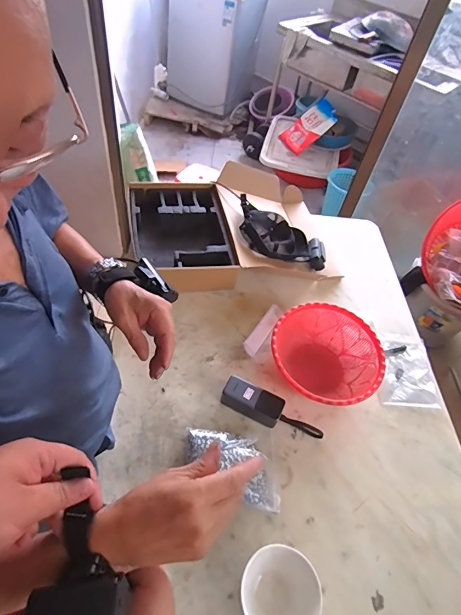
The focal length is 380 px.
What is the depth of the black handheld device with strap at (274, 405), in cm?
82.8
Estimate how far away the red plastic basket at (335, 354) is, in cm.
90.6
